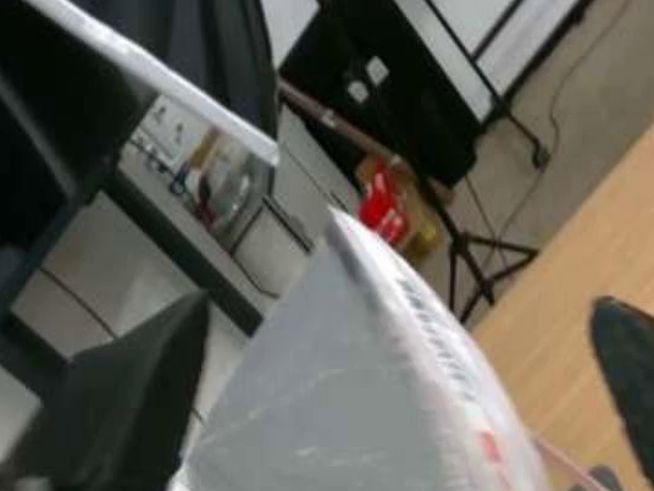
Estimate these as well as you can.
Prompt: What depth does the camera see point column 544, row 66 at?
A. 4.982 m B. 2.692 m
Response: B.

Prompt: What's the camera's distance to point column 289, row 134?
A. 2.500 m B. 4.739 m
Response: A.

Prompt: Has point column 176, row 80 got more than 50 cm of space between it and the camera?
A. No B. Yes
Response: B.

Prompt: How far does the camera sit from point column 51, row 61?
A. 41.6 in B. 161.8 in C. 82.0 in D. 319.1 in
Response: A.

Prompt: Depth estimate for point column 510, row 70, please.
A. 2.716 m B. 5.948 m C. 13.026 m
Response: A.

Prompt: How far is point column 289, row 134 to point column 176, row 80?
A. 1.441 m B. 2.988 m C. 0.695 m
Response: A.

